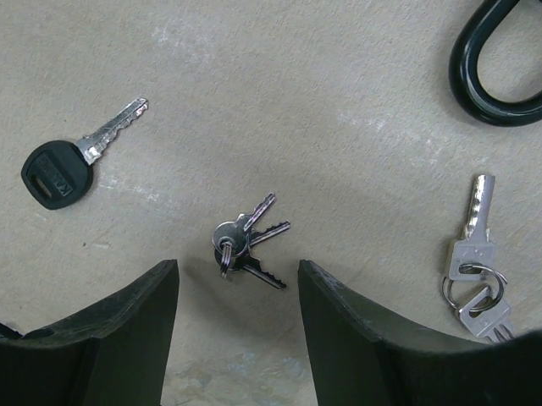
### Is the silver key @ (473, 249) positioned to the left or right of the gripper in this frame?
right

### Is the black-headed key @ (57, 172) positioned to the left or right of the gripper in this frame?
left

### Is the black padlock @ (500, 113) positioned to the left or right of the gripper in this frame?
right

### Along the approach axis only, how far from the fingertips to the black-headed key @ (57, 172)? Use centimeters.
Approx. 3.2 cm.

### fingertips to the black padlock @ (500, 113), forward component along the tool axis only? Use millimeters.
Looks like 20 mm.

